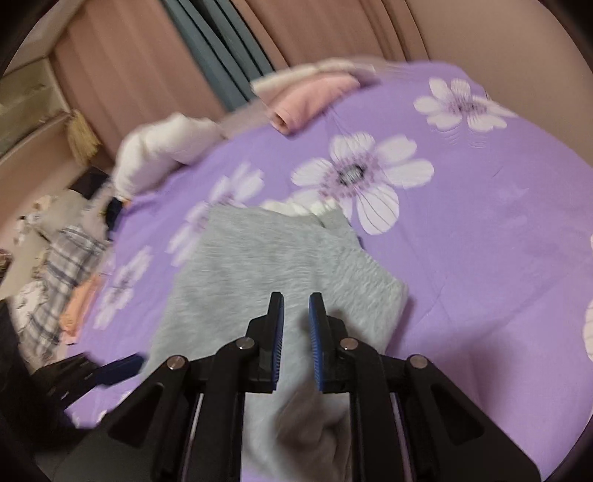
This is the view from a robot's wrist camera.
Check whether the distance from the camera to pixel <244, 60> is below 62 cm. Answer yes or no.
No.
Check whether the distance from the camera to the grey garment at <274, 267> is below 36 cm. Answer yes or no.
Yes.
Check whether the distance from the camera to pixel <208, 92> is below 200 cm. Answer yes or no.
Yes.
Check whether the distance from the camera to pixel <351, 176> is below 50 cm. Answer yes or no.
Yes.
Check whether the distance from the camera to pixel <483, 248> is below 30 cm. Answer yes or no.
Yes.
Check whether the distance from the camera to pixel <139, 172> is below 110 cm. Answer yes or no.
Yes.
